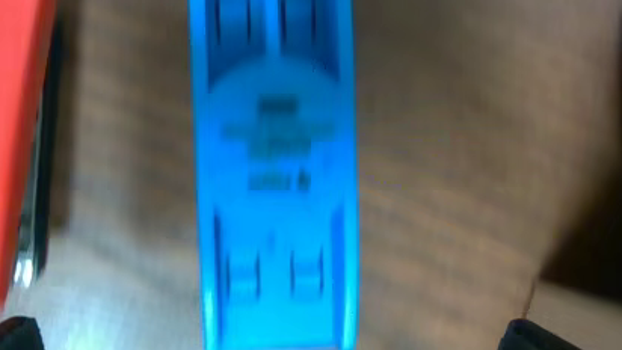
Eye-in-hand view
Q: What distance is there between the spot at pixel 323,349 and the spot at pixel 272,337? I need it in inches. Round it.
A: 1 in
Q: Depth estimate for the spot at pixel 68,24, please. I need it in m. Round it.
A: 0.16 m
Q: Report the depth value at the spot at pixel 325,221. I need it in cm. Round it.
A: 17 cm
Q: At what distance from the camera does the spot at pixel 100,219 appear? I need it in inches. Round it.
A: 7 in
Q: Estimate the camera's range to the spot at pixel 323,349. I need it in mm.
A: 187 mm
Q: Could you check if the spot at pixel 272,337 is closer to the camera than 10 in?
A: yes
